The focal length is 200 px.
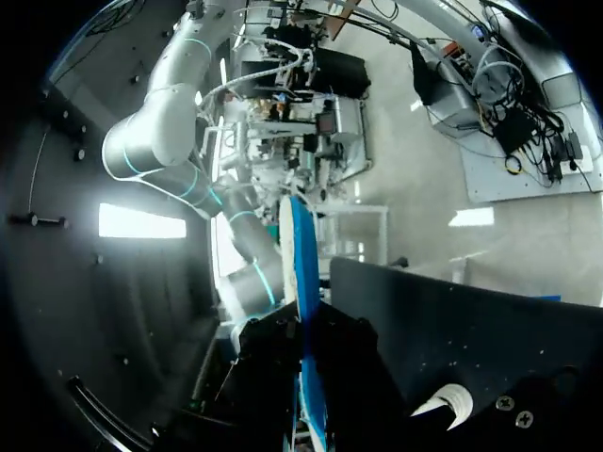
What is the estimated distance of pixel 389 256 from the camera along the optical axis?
1.504m

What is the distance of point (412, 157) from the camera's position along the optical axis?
3.827 ft

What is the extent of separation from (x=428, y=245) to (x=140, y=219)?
274.9 cm

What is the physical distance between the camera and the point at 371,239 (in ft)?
5.637

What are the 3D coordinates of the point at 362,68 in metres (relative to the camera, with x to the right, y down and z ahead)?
(0.569, -1.708, 1.496)

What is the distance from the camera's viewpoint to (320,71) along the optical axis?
4.523 feet

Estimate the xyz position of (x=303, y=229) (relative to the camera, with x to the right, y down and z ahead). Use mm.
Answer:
(-2, -1, 108)

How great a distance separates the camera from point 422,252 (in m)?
1.139

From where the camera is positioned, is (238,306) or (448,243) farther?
(448,243)

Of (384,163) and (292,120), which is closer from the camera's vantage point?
(384,163)

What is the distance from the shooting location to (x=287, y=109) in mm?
2026

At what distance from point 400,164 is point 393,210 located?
36.1 centimetres

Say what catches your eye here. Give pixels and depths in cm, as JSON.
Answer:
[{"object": "insole", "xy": [302, 273], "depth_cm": 10.1}]

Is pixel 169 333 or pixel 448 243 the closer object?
pixel 448 243

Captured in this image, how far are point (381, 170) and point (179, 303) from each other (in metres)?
5.067

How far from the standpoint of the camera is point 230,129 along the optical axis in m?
1.639

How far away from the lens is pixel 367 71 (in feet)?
4.776

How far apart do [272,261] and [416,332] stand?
12.08 inches
